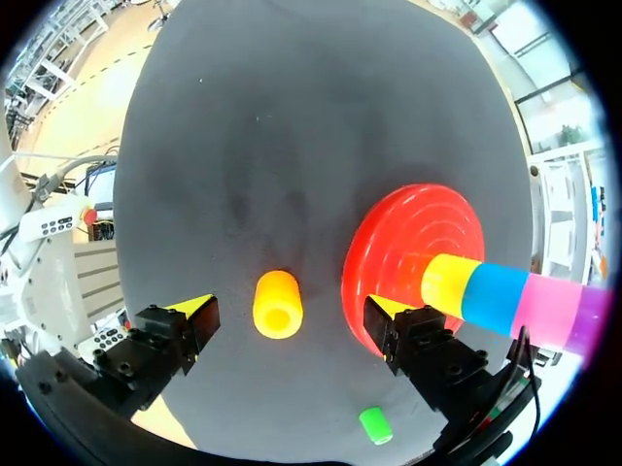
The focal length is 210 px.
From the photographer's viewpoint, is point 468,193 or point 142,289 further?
point 468,193

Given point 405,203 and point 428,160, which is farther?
point 428,160

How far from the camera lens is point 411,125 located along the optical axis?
0.543 feet

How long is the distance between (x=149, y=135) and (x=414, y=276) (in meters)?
0.263

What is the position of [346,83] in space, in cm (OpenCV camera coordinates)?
(4.6, -13.8, 15.8)

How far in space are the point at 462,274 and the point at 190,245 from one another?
204mm

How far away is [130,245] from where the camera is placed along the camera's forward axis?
5.53 inches

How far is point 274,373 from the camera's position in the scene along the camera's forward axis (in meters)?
0.155

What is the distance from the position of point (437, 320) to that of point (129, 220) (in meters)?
0.226

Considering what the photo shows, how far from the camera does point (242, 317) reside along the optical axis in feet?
0.498

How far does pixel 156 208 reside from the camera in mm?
143

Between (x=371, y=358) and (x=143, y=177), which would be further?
(x=371, y=358)

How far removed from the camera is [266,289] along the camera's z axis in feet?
0.394

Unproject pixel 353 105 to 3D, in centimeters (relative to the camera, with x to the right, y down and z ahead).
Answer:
(5.0, -11.1, 15.9)

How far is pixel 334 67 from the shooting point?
0.514 feet

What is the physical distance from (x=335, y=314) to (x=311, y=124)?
0.159 metres

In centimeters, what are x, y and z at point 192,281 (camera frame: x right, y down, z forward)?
(-8.6, 4.4, 14.7)

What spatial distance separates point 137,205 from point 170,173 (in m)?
0.044

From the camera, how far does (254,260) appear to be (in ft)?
0.499

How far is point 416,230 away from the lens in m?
0.140

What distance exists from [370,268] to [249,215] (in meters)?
0.097
